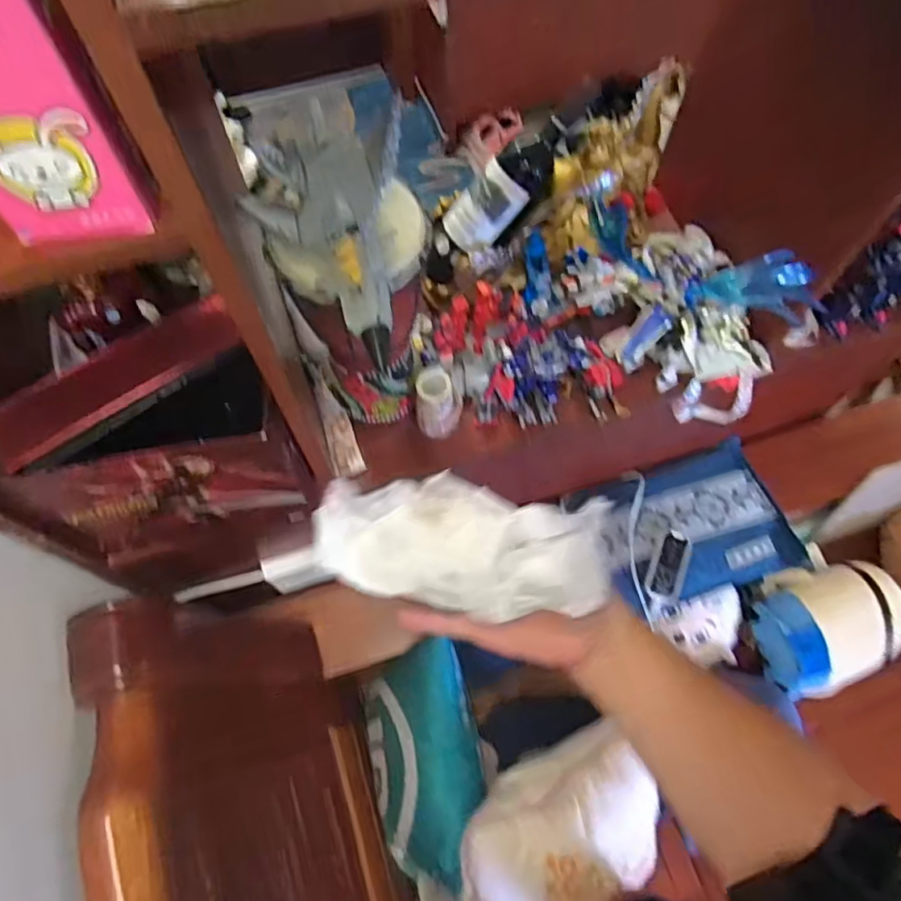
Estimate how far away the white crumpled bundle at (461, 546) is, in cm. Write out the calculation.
Edge pixels: (312, 520), (611, 575)
Real size ≈ 19.0 cm
Size in pixels = √((611 - 312)² + (575 - 520)²) = 304 px
Focal length ≈ 630 px
Depth = focal length × real size / size in pixels = 630 × 19.0 / 304 = 39.4 cm
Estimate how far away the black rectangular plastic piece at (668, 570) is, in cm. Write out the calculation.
Edge pixels: (679, 532), (659, 599)
Real size ≈ 11.4 cm
Size in pixels = √((679 - 659)² + (599 - 532)²) = 70 px
Depth = focal length × real size / size in pixels = 630 × 11.4 / 70 = 102.6 cm
